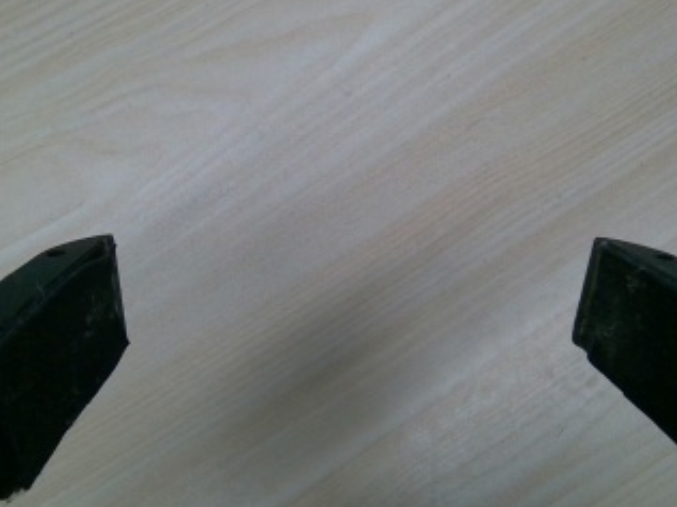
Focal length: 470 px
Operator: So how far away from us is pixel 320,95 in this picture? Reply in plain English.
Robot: About 17.8 centimeters.
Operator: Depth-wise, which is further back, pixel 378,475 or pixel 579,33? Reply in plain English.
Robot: I think pixel 579,33.
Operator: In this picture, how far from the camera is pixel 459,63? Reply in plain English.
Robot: I'd estimate 18.3 centimeters.
